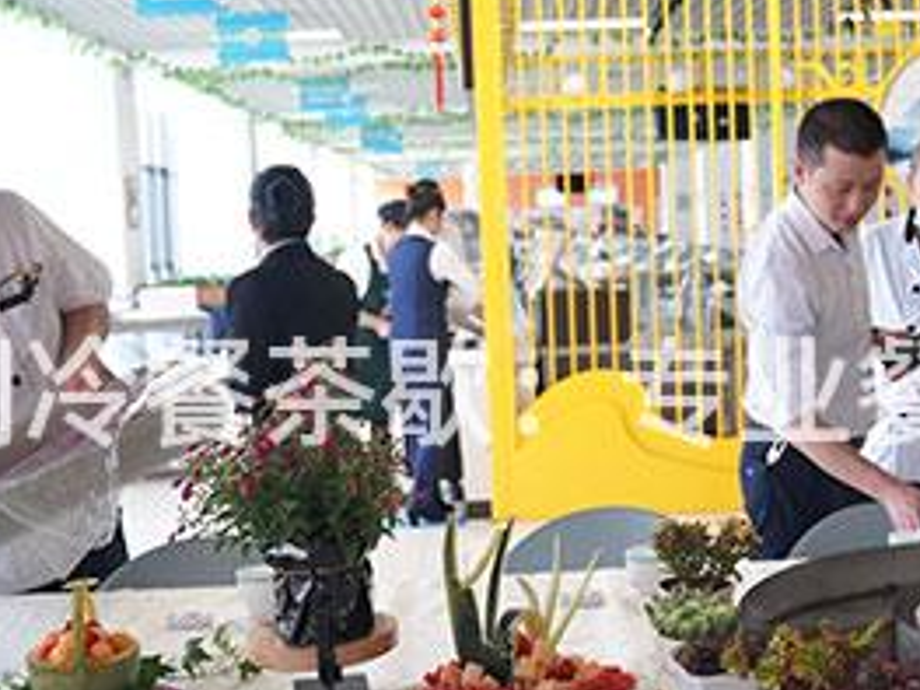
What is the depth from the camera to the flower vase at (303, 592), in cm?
197.0
